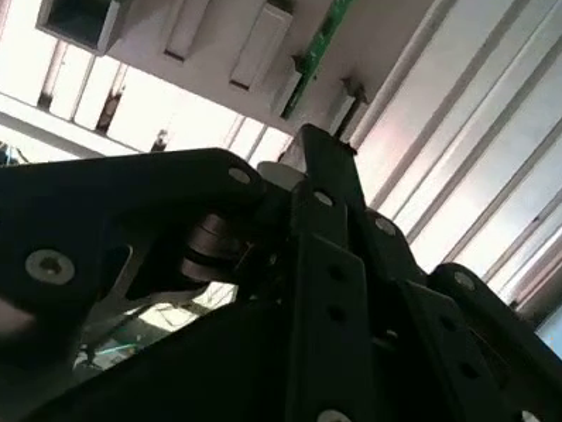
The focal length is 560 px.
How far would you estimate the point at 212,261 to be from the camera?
4.71 inches

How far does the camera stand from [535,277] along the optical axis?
0.454m

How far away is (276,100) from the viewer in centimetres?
34.6

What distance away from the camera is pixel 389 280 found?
11.3 cm

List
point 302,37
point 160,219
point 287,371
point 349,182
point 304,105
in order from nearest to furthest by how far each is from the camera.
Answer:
point 287,371 → point 160,219 → point 349,182 → point 302,37 → point 304,105

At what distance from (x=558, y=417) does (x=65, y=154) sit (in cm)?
35.7

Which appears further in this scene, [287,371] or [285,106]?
[285,106]

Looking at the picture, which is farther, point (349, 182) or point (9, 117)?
point (9, 117)

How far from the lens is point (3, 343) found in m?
0.076

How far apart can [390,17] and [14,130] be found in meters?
0.257

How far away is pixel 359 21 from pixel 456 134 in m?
0.108

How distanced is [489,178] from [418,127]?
6.9 cm

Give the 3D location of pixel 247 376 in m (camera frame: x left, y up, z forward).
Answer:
(0.005, -0.023, 0.079)

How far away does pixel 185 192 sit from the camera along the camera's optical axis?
0.108m

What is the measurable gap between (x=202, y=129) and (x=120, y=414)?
32.5 centimetres

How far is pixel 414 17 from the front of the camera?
0.332 m

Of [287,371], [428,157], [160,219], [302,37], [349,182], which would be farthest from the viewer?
[428,157]

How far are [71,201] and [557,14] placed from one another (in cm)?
34.0

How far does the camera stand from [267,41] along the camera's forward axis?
0.328 metres

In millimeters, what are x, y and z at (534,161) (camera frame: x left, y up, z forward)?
(-180, 35, 394)

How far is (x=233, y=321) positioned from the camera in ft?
0.288

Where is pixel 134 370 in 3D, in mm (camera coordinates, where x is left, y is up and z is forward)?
(19, -20, 72)

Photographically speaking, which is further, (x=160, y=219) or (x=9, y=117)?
(x=9, y=117)
